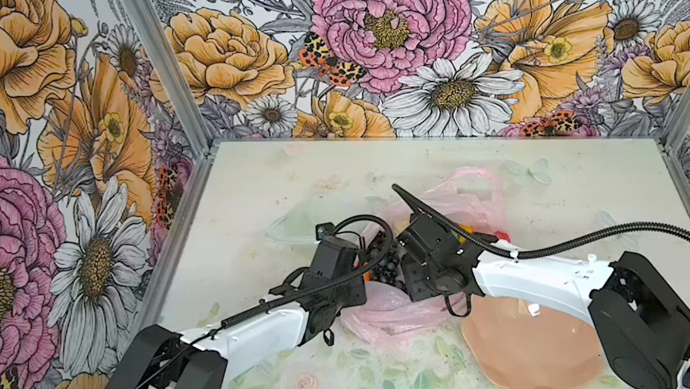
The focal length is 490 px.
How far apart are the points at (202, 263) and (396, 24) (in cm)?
64.2
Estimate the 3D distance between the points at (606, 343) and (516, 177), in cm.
67.8
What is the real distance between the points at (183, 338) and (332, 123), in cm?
81.5
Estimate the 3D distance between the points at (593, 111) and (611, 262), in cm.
76.1
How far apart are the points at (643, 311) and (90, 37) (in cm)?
96.0
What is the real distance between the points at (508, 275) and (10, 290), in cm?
68.2
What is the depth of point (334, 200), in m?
1.132
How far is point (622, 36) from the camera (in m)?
1.054
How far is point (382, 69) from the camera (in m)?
1.115
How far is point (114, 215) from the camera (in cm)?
91.9
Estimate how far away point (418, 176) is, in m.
1.180
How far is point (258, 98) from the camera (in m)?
1.181
